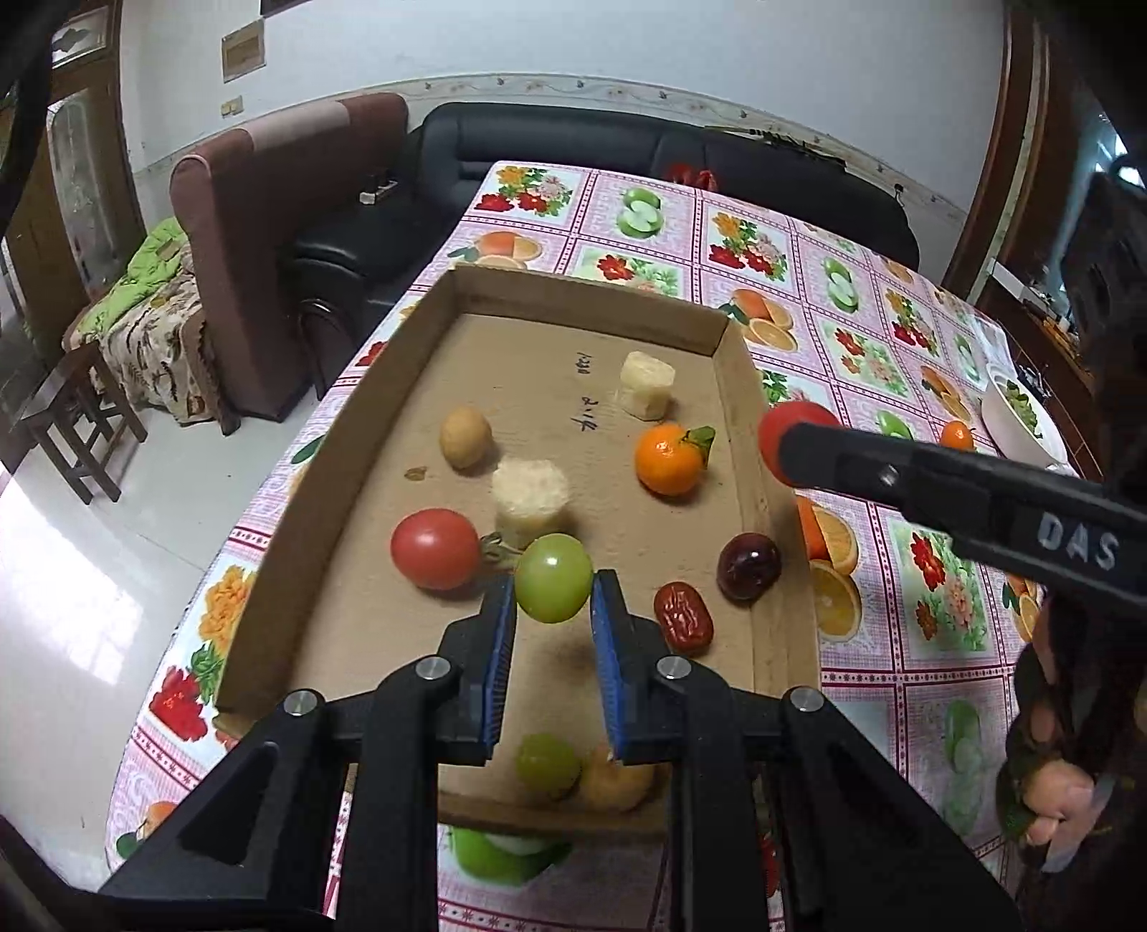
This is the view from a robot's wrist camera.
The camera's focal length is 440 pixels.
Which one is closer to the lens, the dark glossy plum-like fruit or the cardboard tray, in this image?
dark glossy plum-like fruit
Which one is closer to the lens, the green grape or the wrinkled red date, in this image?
green grape
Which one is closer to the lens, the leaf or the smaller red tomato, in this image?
smaller red tomato
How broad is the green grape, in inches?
0.8
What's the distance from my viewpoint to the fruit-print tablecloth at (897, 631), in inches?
7.0
